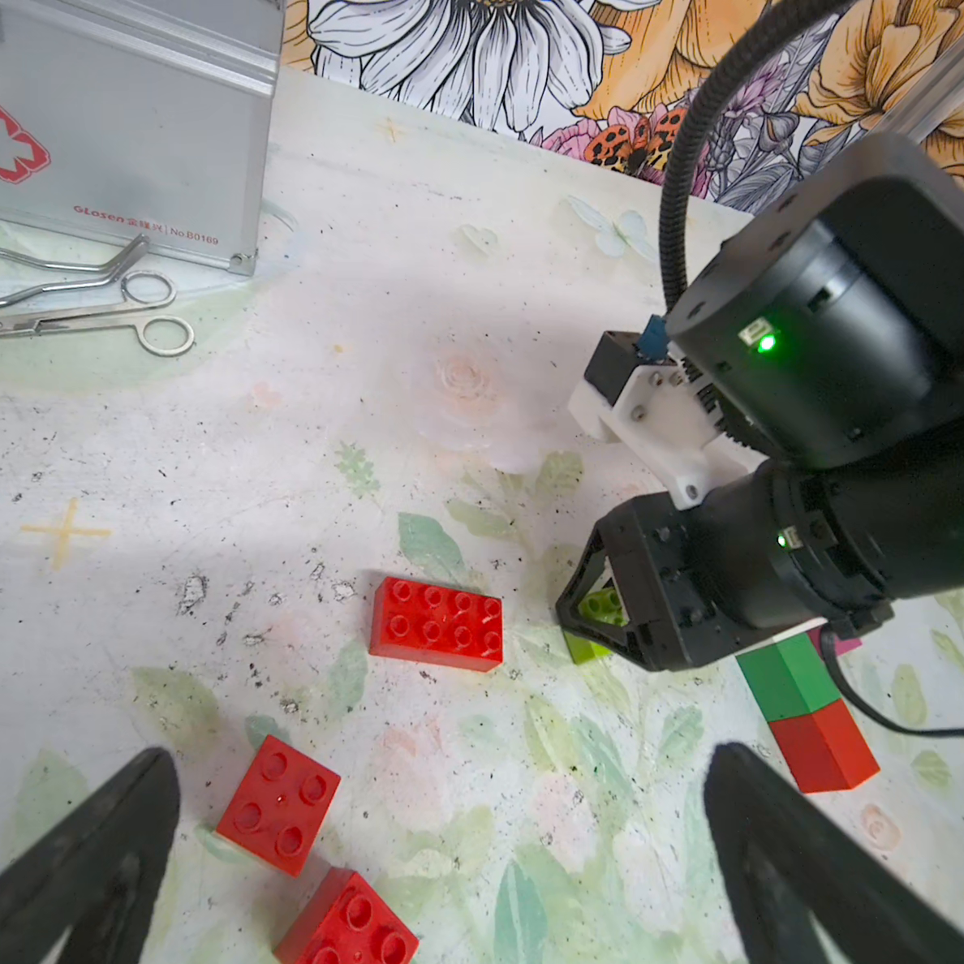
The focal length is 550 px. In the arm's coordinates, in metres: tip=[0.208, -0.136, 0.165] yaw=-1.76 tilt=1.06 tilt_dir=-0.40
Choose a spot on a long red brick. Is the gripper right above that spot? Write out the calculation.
Long red brick: at (437, 625)
Going straight down, the gripper lands at: (326, 808)
Gap right in the picture ≈ 0.048 m
Gap up in the picture ≈ 0.072 m
Picture right, in the arm's axes = (cos(yaw), sin(yaw)) = (cos(-1.76), sin(-1.76)) = (-0.188, -0.982)
Picture up, in the arm's axes = (-sin(yaw), cos(yaw)) = (0.982, -0.188)
Move = gap right * picture right + gap up * picture up = 0.048 * (-0.188, -0.982) + 0.072 * (0.982, -0.188) = (0.062, -0.061) m
New position = tip + move = (0.208, -0.136) + (0.062, -0.061) = (0.270, -0.197) m
Distance to move = sqrt(0.062^2 + (-0.061)^2) = 0.087 m
Lined up (within 0.02 m)? 0.087 >= 0.02, so no
